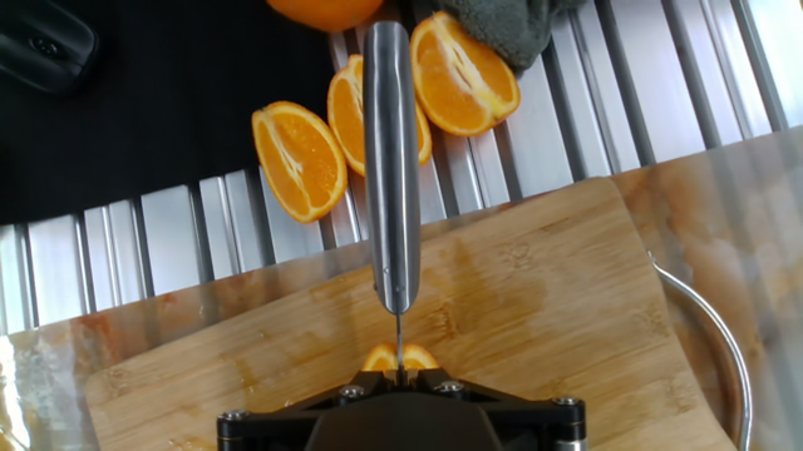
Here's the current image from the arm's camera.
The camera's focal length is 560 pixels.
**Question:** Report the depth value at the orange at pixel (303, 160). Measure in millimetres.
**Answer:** About 335 millimetres

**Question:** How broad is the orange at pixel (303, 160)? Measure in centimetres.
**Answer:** About 4.7 centimetres

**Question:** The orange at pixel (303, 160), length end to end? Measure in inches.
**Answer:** About 2.9 inches

